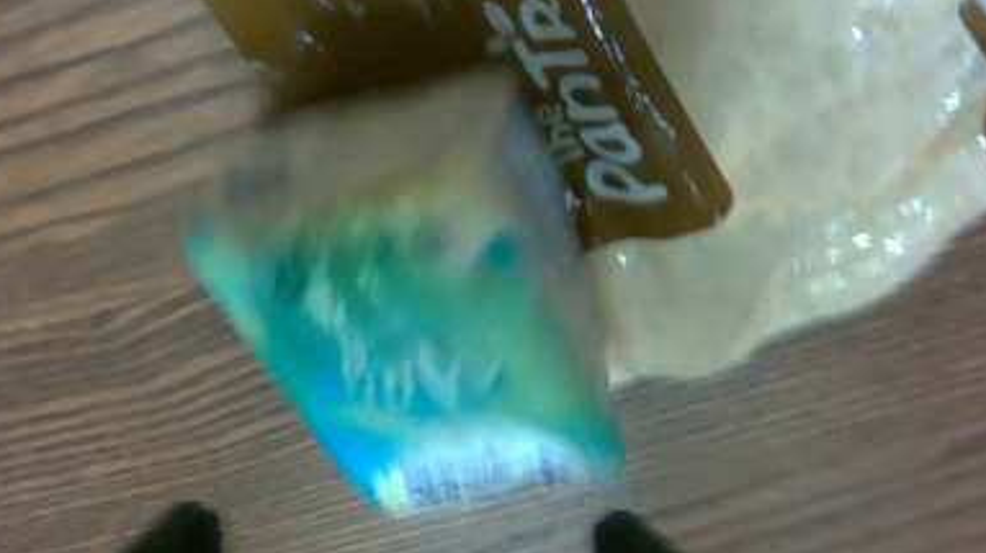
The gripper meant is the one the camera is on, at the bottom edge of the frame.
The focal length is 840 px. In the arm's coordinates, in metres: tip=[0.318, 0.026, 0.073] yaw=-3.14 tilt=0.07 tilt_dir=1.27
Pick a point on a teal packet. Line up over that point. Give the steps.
Teal packet: pixel (382, 235)
Where the gripper would land: (416, 394)
Gap right in the picture ≈ -0.005 m
Gap up in the picture ≈ 0.022 m
Picture right, in the arm's axes = (cos(yaw), sin(yaw)) = (cos(-3.14), sin(-3.14)) = (-1.000, -0.002)
Picture up, in the arm's axes = (-sin(yaw), cos(yaw)) = (0.002, -1.000)
Move = gap right * picture right + gap up * picture up = -0.005 * (-1.000, -0.002) + 0.022 * (0.002, -1.000) = (0.005, -0.022) m
Target = tip + move = (0.318, 0.026) + (0.005, -0.022) = (0.323, 0.004) m
Distance to move = sqrt(0.005^2 + (-0.022)^2) = 0.023 m
Lined up before the move (within 0.02 m)? 0.023 >= 0.02, so no
